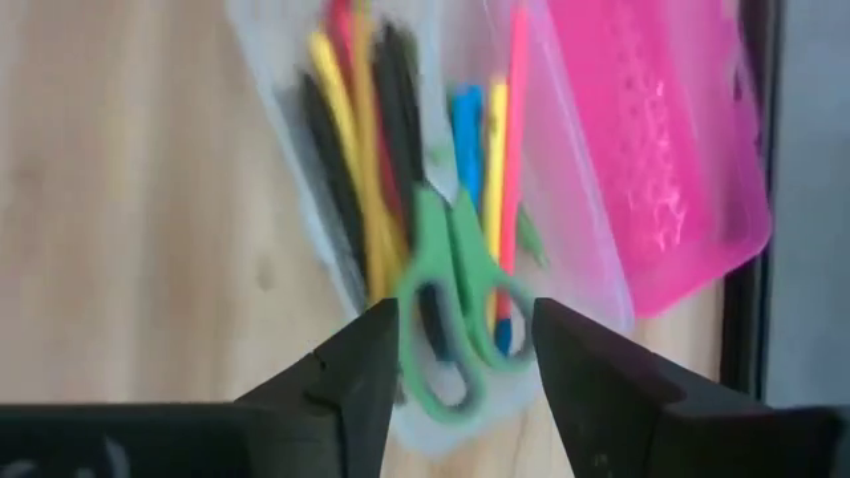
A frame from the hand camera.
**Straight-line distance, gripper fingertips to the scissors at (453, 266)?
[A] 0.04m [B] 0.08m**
[B] 0.08m

